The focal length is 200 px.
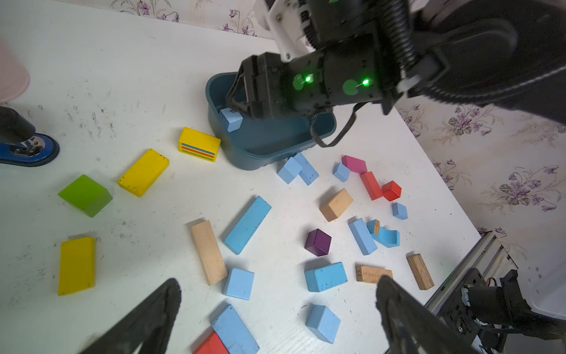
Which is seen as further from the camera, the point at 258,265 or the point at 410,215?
the point at 410,215

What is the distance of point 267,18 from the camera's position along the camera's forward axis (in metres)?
0.219

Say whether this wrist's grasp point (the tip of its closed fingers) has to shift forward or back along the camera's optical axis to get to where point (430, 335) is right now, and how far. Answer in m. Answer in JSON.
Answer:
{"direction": "back", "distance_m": 0.031}

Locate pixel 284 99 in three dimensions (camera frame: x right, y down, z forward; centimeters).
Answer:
(0.6, -7.7, 22.0)

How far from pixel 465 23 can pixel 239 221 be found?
0.953 ft

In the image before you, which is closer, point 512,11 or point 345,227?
point 512,11

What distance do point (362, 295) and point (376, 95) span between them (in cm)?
32.2

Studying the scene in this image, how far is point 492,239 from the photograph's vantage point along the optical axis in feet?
1.964

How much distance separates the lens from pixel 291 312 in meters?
0.286

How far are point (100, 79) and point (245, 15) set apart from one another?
37.9 centimetres

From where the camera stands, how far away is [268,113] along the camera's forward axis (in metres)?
0.225

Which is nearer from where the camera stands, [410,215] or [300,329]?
[300,329]

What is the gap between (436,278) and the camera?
17.12 inches

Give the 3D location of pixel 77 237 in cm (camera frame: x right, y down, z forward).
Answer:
(-23.0, 6.8, 22.6)

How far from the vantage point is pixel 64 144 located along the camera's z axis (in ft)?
0.848

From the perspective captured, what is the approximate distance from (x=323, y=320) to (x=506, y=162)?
70.4 cm

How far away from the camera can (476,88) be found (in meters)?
0.125

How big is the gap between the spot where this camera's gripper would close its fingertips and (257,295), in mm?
214

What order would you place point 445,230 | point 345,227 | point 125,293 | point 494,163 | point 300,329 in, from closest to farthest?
point 125,293 → point 300,329 → point 345,227 → point 445,230 → point 494,163

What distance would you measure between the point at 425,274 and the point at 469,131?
0.493 m

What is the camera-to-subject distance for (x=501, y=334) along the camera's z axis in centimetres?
39.4

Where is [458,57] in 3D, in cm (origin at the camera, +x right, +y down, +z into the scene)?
(11.2, -6.8, 12.4)

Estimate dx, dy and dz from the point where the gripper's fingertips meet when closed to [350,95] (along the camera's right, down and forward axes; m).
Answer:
(0.061, -0.114, 0.077)

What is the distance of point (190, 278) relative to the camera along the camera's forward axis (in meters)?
0.254

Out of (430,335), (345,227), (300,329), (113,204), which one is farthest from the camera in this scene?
(345,227)

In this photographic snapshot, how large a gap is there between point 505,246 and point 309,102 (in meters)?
0.815

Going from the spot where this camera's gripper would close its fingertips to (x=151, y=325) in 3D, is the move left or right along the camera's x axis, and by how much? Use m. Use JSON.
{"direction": "left", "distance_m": 0.048}
